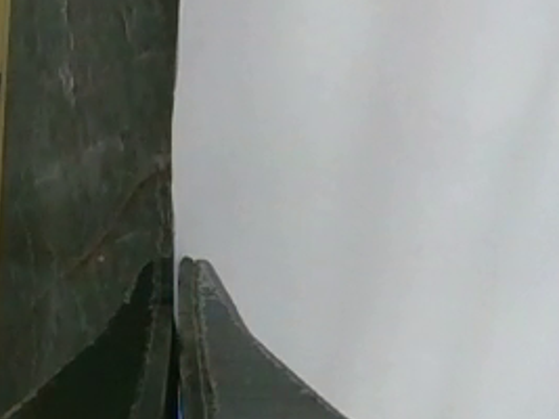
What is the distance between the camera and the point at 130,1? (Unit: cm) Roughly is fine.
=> approx. 20 cm
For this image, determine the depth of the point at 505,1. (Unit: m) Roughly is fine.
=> approx. 0.26 m
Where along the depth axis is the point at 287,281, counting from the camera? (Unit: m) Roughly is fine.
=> approx. 0.24 m
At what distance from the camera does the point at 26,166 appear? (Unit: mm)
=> approx. 195 mm
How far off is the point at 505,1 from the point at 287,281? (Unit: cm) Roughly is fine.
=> approx. 10 cm
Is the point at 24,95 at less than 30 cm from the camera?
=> yes
